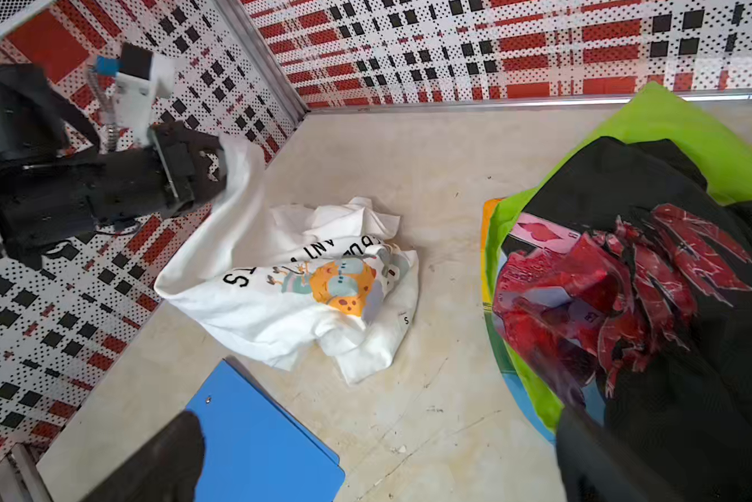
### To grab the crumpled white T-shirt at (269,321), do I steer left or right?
left

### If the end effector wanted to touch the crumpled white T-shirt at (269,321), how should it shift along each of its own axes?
0.108 m to the left, 0.166 m down and 0.229 m forward

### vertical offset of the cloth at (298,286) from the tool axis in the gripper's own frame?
0.138 m down

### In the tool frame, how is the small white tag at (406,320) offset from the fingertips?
0.030 m to the right, 0.201 m down and 0.272 m forward

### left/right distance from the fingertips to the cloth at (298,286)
0.079 m to the left

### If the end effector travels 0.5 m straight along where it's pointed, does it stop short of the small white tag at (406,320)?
no

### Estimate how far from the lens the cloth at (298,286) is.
0.374 m

